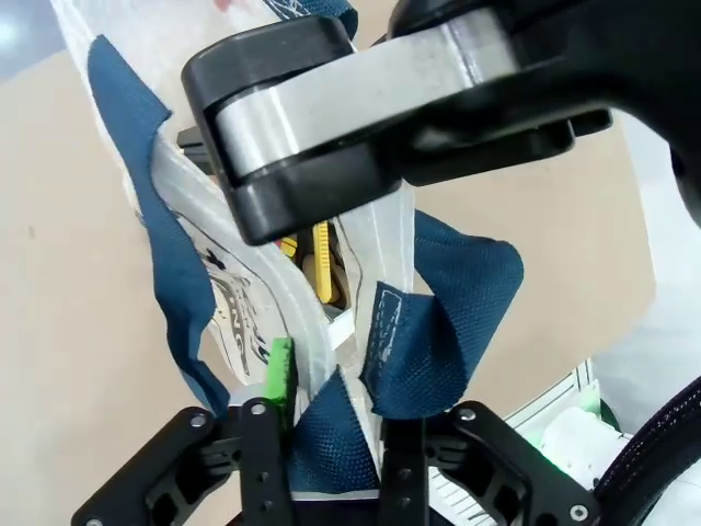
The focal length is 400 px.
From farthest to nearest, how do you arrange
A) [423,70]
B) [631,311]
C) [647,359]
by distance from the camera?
[647,359]
[631,311]
[423,70]

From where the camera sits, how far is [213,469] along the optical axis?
9.7 centimetres

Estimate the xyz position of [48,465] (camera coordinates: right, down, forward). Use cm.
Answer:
(-34.5, 22.5, 31.8)

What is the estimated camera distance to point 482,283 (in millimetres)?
103

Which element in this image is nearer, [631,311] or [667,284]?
[631,311]

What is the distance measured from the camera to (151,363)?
35.4cm

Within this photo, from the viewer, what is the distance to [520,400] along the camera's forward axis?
0.478 metres

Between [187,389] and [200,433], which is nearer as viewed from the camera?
[200,433]

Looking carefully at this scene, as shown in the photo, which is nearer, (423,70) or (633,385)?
(423,70)

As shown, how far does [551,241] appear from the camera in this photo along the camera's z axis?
477mm

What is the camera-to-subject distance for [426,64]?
0.181 ft

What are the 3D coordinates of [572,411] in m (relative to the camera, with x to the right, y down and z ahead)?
(0.444, 0.286, 0.670)

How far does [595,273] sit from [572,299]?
63mm

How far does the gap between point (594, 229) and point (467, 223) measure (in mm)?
232

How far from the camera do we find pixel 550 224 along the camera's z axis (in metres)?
0.475

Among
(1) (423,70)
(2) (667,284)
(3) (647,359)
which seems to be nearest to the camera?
(1) (423,70)

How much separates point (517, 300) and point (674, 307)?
946 mm

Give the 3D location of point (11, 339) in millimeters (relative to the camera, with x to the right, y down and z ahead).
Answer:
(-363, 76, 309)

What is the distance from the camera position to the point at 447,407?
0.100m

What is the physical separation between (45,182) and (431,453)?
0.425m

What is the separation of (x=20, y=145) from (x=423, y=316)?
0.451 metres

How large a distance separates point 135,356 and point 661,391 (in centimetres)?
165.5

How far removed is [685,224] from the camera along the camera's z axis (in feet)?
2.484
